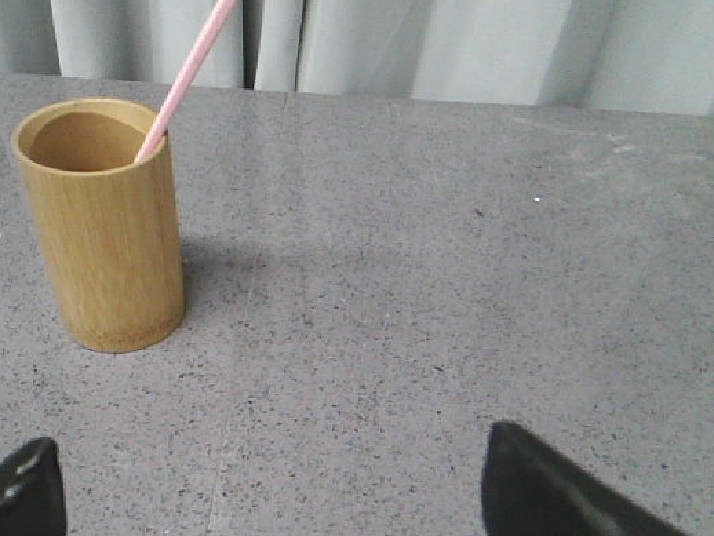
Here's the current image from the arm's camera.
Relative to my fingers, the chopstick is on my left.
The distance separating the holder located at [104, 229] from the fingertips is 10 inches.
Depth-wise, along the approach, the chopstick lies in front of the fingers by 10 inches.
